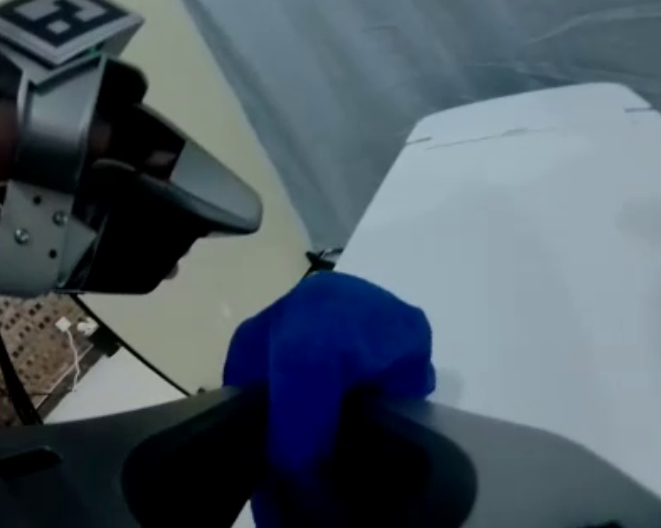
### The point at column 364, row 115 or the point at column 305, row 246, farther from camera?
the point at column 305, row 246

### Is the point at column 406, row 224 less than 300 mm away from where the picture was taken? Write 1 for yes and 0 for no.
1

### I'm trying to tell which is farther from the camera, the cloth seen at column 323, row 364 or the point at column 315, row 231.
the point at column 315, row 231

### What depth would a depth sensor at the camera report for the point at column 488, row 120? Roughly is fine.
336 mm

### what's the real distance the point at column 315, row 231 to the cloth seen at column 323, row 364
Roughly is fine.
1022 mm

